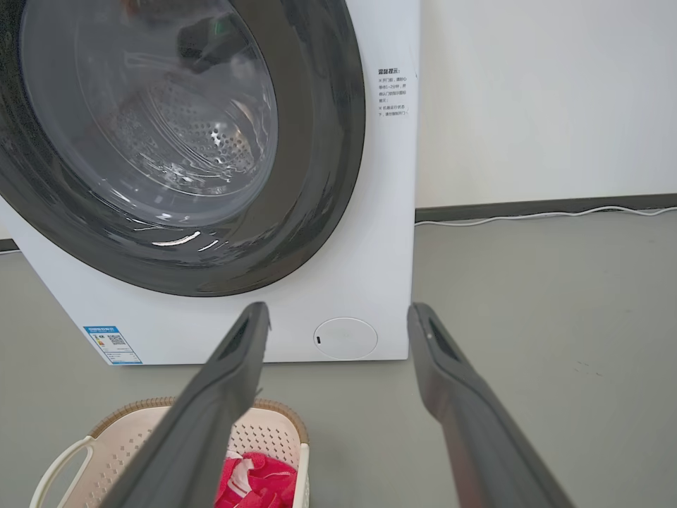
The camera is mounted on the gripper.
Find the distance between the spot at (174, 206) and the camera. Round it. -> About 45 cm.
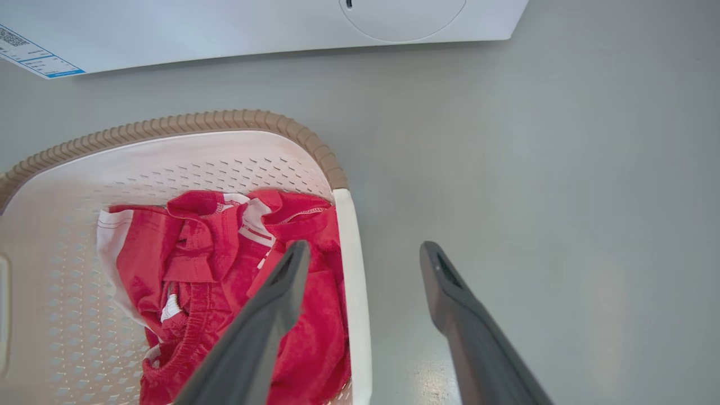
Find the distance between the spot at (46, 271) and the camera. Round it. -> About 18 cm.
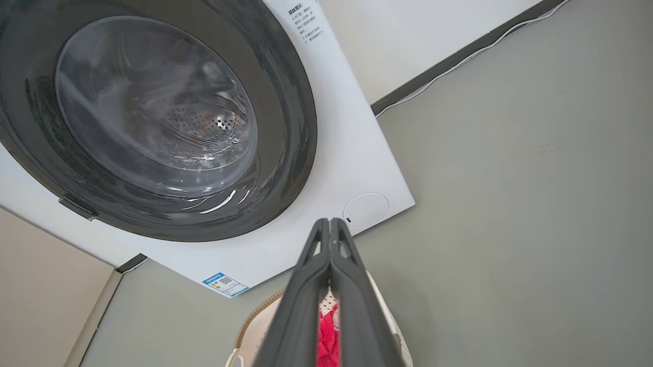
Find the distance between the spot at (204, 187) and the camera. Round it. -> About 47 cm.
